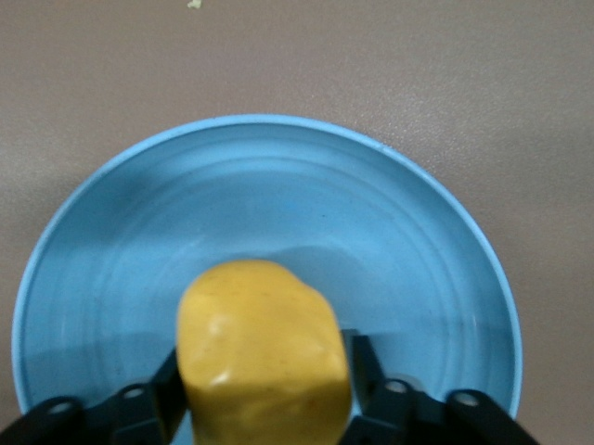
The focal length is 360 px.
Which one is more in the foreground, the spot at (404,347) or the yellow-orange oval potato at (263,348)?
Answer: The yellow-orange oval potato at (263,348).
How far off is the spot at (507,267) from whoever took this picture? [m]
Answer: Roughly 0.150 metres.
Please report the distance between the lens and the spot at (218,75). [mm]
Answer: Roughly 143 millimetres.
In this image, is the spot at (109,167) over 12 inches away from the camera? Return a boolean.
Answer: False
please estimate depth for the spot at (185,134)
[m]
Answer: Roughly 0.125 metres.
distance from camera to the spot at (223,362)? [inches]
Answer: Roughly 4.4 inches.
